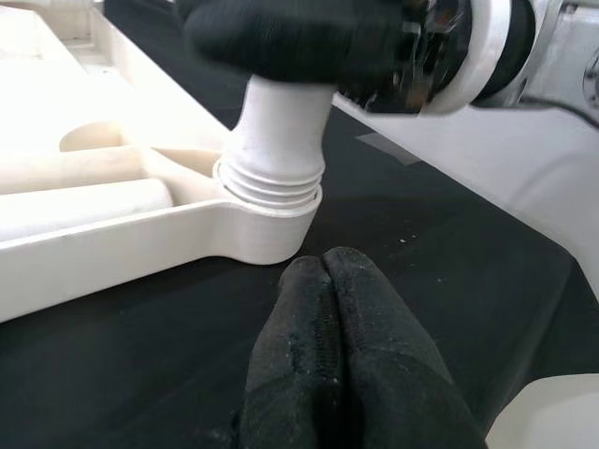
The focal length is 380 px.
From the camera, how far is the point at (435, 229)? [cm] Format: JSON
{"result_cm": 28.7}
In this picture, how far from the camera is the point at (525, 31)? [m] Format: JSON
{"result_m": 0.149}
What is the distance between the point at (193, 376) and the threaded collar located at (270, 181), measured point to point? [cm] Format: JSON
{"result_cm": 8.6}
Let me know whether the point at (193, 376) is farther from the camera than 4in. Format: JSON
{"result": true}
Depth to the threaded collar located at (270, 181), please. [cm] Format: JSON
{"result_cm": 16.7}
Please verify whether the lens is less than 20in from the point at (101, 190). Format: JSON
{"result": true}
